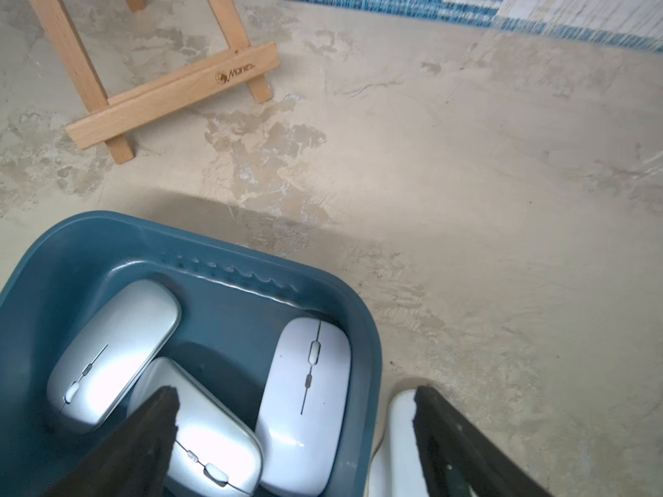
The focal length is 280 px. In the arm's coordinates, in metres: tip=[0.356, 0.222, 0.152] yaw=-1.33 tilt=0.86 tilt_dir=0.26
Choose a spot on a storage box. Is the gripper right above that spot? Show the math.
Storage box: at (45, 275)
Going straight down, the gripper lands at: (300, 388)
Gap right in the picture ≈ -0.186 m
Gap up in the picture ≈ 0.068 m
Picture right, in the arm's axes = (cos(yaw), sin(yaw)) = (cos(-1.33), sin(-1.33)) = (0.238, -0.971)
Picture up, in the arm's axes = (-sin(yaw), cos(yaw)) = (0.971, 0.238)
Move = gap right × picture right + gap up × picture up = -0.186 × (0.238, -0.971) + 0.068 × (0.971, 0.238) = (0.022, 0.197) m
Target = tip + move = (0.356, 0.222) + (0.022, 0.197) = (0.378, 0.419) m
Distance to move = √(0.022² + 0.197²) = 0.198 m
Lined up (within 0.02 m)? 0.198 ≥ 0.02, so no
